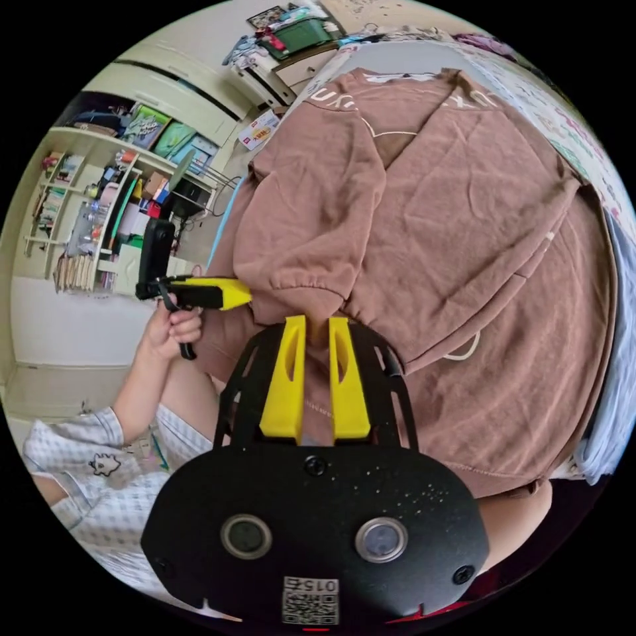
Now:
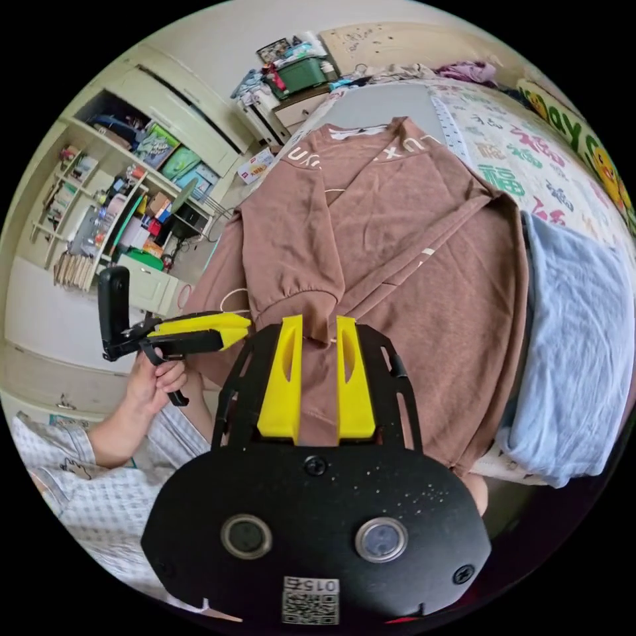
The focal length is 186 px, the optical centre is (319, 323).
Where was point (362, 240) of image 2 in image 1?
[467, 201]
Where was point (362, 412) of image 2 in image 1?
moved
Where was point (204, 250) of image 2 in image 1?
[210, 226]
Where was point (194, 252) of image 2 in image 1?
[200, 230]
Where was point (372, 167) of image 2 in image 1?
[445, 112]
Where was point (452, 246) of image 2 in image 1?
[563, 232]
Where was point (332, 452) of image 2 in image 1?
on the gripper
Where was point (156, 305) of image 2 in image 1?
hidden
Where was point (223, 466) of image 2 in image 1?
on the gripper
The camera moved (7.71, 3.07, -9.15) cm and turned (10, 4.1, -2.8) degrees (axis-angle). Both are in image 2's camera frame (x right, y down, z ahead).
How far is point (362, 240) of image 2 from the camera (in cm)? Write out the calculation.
Match in image 1: (467, 201)
Lens distortion: too large to triangulate
Depth by eye ≈ 23.6 cm
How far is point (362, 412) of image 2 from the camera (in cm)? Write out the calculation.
Match in image 1: it moved, so can't triangulate
Depth by eye ≈ 6.5 cm
